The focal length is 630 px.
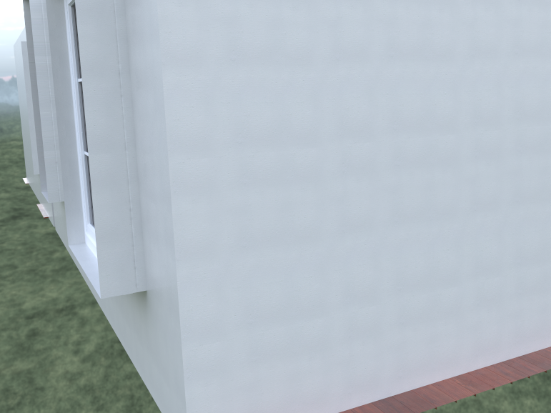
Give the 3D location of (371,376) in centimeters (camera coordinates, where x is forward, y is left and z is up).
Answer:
(370, -56, -98)

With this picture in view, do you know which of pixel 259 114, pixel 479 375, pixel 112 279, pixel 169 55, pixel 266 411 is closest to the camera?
pixel 169 55

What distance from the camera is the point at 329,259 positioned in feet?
11.4

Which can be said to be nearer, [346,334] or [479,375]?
[346,334]

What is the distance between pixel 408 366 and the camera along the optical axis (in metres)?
3.81

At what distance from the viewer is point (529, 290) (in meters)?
4.15

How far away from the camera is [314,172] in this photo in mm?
3350

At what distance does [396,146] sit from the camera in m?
3.54

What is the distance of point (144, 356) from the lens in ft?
13.5

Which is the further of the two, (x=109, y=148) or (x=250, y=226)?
(x=109, y=148)

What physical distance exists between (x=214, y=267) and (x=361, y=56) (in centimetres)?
136

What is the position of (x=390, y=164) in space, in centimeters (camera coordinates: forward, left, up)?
(354, -65, 24)

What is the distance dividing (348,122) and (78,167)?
248cm

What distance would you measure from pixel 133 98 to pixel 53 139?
3.78 m

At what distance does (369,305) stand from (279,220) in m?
0.78

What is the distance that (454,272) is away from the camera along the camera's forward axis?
12.6 ft

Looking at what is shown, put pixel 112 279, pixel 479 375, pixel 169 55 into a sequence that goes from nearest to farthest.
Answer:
pixel 169 55 < pixel 112 279 < pixel 479 375

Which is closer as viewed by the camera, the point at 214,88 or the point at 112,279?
the point at 214,88

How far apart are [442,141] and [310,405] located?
1.67m

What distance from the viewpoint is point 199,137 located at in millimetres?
3060

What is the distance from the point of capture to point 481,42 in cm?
369

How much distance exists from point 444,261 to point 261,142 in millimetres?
1412

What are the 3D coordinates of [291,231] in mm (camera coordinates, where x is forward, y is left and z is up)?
(3344, -83, -129)
